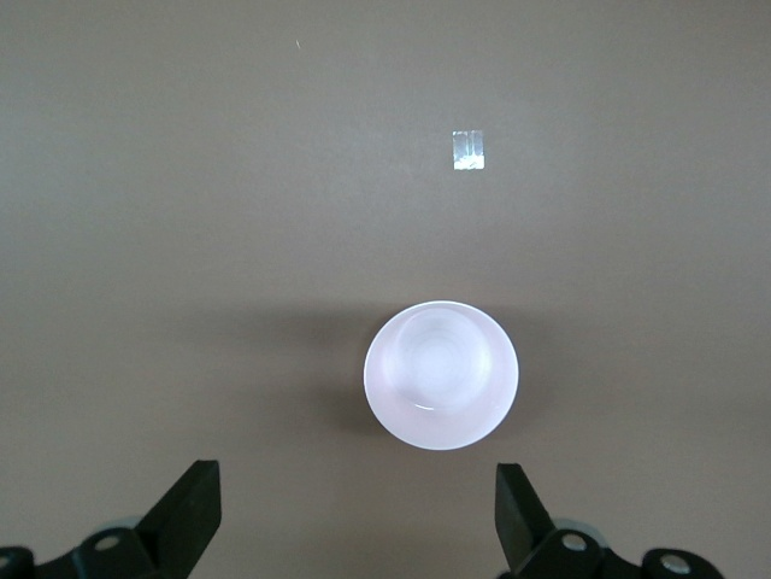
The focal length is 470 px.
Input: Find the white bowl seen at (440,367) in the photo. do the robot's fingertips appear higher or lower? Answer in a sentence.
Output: In the photo, the robot's fingertips appear lower than the white bowl seen at (440,367).
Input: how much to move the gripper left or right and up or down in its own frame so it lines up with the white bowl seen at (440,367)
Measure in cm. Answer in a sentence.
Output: The gripper should go 5.4 centimetres to the right and 2.1 centimetres down.
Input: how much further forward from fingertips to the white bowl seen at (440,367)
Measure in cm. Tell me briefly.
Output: Approximately 23.7 centimetres.
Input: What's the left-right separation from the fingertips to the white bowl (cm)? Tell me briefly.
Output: It's 5.4 centimetres to the right.
